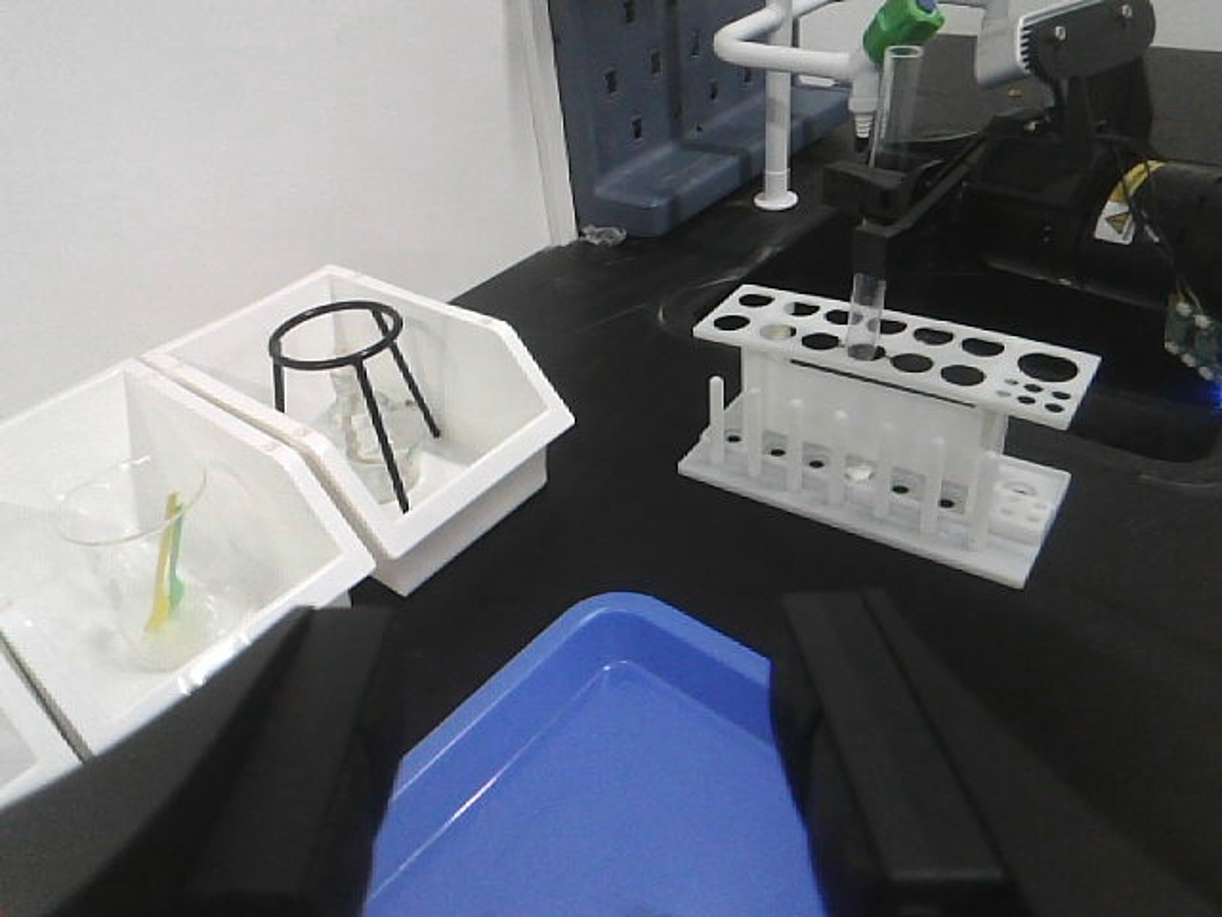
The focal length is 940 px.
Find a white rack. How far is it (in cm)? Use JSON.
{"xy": [884, 447], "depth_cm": 55.6}
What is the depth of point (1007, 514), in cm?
55.5
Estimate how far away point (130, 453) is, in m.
0.624
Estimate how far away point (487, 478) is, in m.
0.565
